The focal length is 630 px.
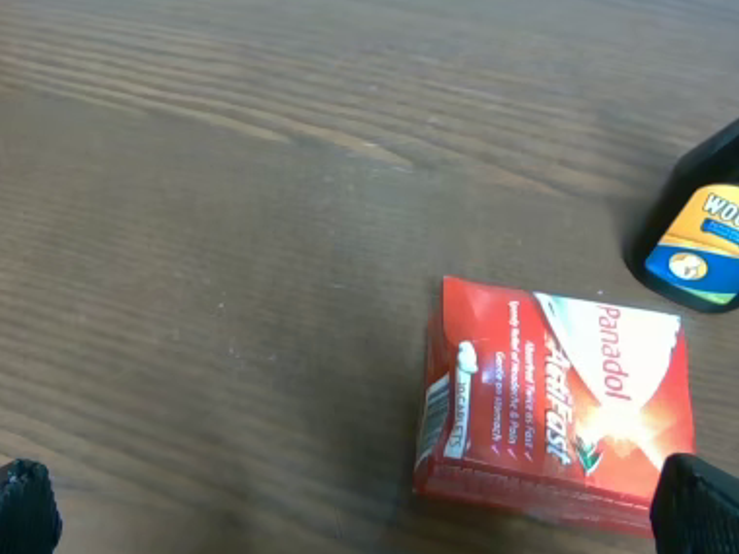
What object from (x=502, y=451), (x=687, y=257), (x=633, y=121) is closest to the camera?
(x=502, y=451)

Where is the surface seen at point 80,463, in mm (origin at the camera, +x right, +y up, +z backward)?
(-98, -63, -209)

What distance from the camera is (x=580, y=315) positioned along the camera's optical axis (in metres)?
0.22

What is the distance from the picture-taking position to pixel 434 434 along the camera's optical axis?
0.20 meters

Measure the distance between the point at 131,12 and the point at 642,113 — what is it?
0.30 m

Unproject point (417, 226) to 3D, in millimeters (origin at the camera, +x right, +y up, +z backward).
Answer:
(21, 23, -286)

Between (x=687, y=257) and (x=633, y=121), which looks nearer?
(x=687, y=257)

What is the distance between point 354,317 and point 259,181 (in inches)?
3.41

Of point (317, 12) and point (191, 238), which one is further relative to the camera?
point (317, 12)

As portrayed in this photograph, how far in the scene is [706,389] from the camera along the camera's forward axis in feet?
0.81

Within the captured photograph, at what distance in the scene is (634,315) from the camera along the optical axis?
0.22 m

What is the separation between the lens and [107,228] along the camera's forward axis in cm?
27.0

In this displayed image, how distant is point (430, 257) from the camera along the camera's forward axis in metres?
0.28

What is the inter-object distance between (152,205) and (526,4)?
27.7 centimetres

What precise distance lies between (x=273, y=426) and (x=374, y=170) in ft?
0.45

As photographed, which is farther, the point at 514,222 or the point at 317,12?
the point at 317,12

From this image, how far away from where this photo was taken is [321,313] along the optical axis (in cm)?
25.3

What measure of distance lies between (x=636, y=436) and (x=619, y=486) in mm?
18

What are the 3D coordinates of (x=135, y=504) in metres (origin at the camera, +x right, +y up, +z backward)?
(-0.077, -0.074, -0.202)

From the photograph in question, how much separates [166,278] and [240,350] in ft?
0.15

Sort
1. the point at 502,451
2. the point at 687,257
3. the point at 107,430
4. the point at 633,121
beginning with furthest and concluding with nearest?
the point at 633,121, the point at 687,257, the point at 107,430, the point at 502,451

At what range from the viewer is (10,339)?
9.22 inches

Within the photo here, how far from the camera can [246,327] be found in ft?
0.81
